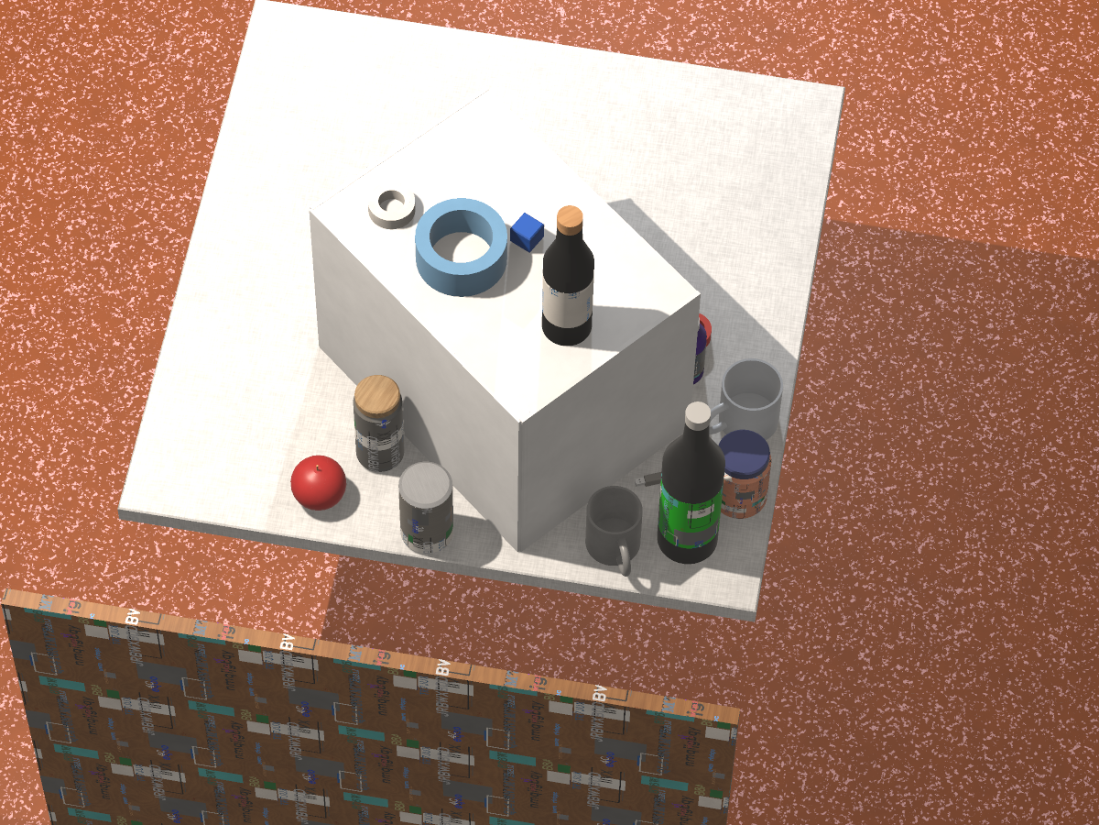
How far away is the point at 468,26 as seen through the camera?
20.120 feet

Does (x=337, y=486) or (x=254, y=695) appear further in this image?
(x=337, y=486)

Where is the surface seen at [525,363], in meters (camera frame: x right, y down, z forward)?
(-0.029, -0.058, 4.626)

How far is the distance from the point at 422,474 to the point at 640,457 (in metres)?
0.304

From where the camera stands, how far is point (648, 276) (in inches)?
184.72

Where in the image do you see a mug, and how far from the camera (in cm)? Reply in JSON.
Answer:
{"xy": [614, 527], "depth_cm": 486.6}

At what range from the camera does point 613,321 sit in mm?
4658

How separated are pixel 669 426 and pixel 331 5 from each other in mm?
1498

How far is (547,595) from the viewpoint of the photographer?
18.400ft

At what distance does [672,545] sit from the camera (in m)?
4.817

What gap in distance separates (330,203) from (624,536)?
0.543m

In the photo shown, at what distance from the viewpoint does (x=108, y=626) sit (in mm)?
4333

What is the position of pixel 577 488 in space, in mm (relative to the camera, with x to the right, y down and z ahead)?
(35, 94, 4833)

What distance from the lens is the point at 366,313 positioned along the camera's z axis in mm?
4784

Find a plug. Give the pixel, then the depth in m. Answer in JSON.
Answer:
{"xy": [648, 479], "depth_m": 4.891}

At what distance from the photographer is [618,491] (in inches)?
189.59

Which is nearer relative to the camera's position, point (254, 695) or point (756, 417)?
point (254, 695)

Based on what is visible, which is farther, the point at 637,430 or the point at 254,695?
the point at 637,430

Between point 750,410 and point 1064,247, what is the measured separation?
1.217 meters
